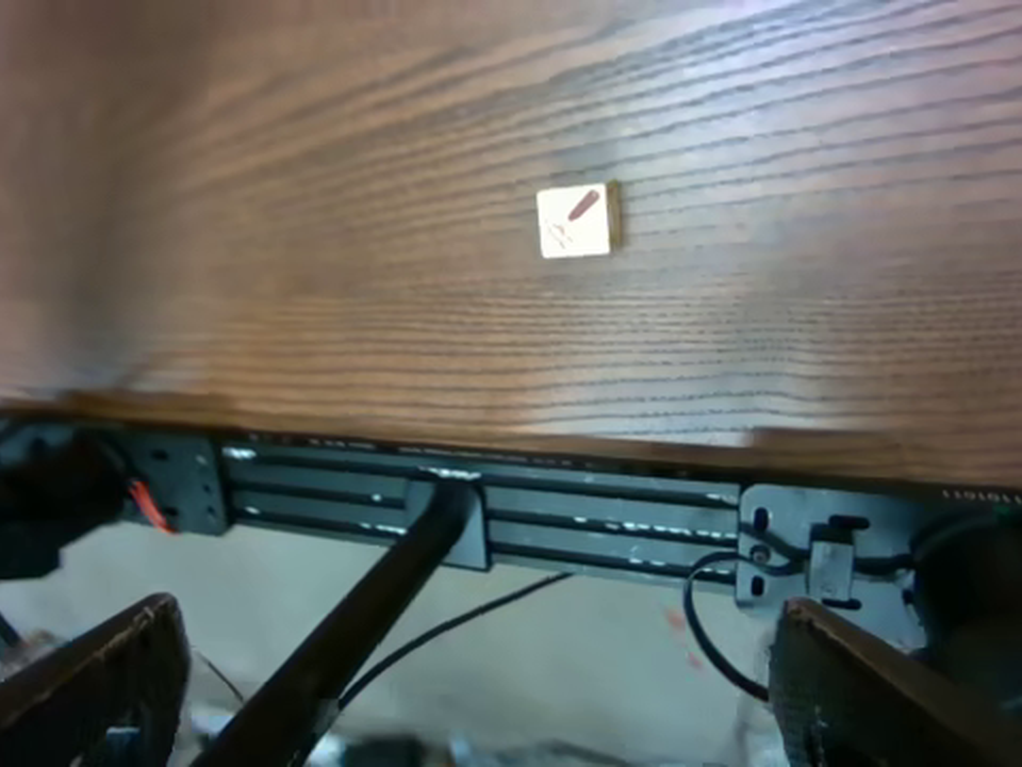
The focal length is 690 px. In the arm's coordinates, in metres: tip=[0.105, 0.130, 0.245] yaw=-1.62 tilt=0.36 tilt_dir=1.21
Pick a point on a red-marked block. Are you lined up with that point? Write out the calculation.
Red-marked block: pixel (575, 220)
Spot straight below the gripper: (661, 292)
Gap right in the picture ≈ -0.037 m
Gap up in the picture ≈ 0.034 m
Picture right, in the arm's axes = (cos(yaw), sin(yaw)) = (cos(-1.62), sin(-1.62)) = (-0.049, -0.999)
Picture up, in the arm's axes = (-sin(yaw), cos(yaw)) = (0.999, -0.049)
Move = gap right × picture right + gap up × picture up = -0.037 × (-0.049, -0.999) + 0.034 × (0.999, -0.049) = (0.036, 0.035) m
New position = tip + move = (0.105, 0.130) + (0.036, 0.035) = (0.141, 0.165) m
Length of the move = √(0.036² + 0.035²) = 0.050 m
Lined up (within 0.02 m)? 0.050 ≥ 0.02, so no
